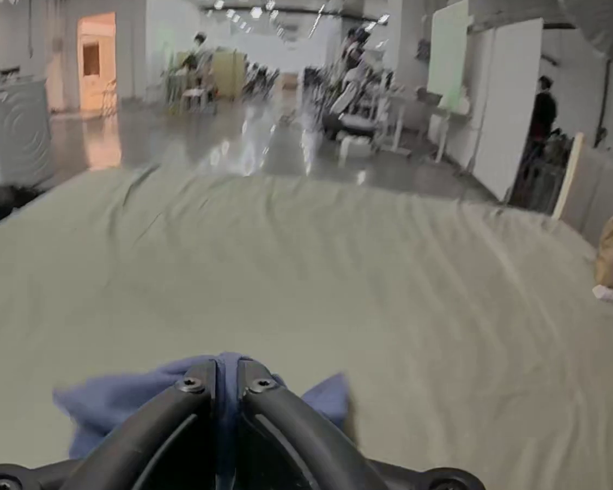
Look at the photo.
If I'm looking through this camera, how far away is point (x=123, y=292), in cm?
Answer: 42.2 cm
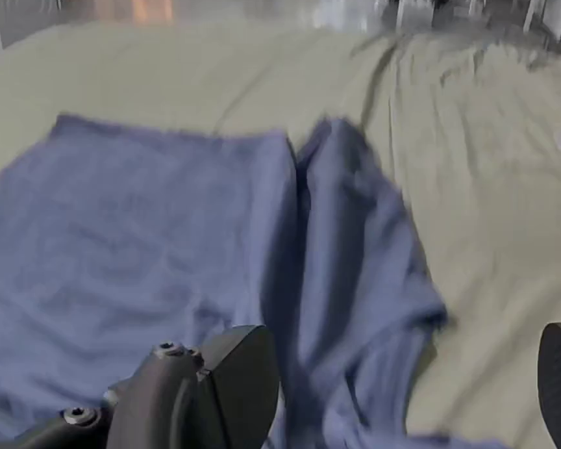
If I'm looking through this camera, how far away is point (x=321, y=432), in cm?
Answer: 23.4 cm
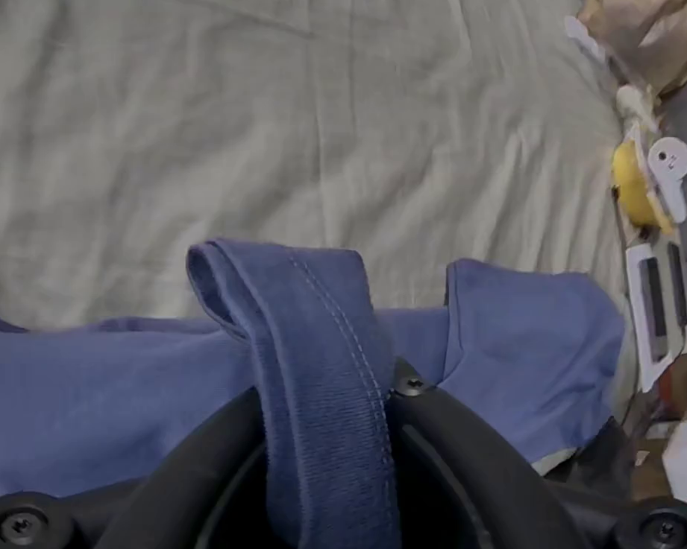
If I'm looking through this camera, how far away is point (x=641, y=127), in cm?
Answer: 53.6 cm
